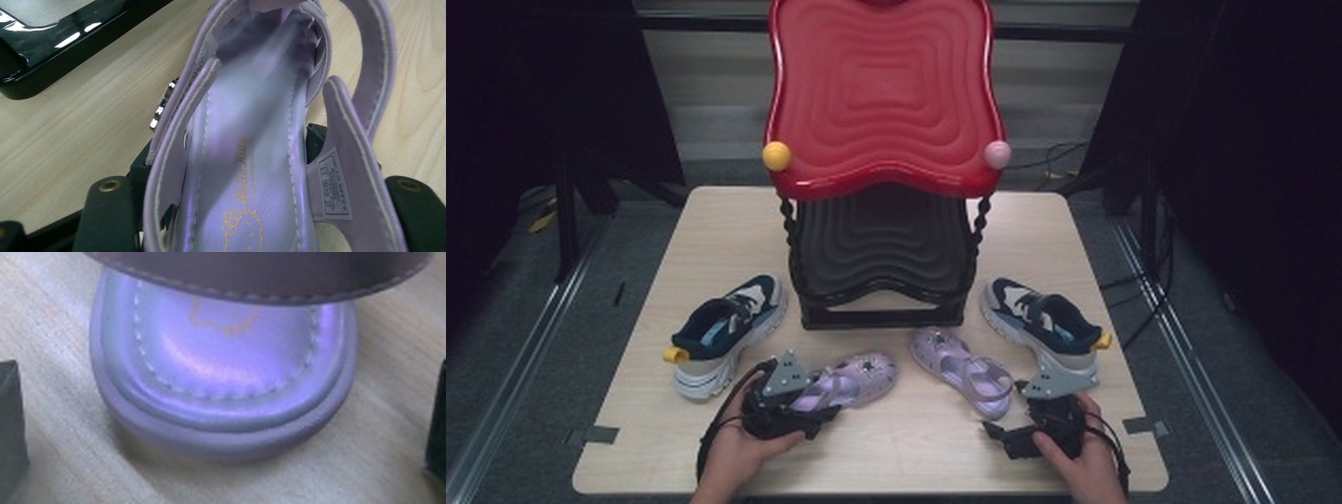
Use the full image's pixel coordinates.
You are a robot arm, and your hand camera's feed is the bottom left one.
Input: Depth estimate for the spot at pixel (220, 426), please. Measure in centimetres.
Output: About 9.0 cm.
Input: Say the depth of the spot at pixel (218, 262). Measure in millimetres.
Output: About 60 mm.
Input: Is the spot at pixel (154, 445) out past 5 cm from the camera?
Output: Yes.
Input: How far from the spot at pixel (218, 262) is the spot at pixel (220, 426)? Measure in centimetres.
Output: About 3.8 cm.
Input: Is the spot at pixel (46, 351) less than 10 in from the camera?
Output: Yes.
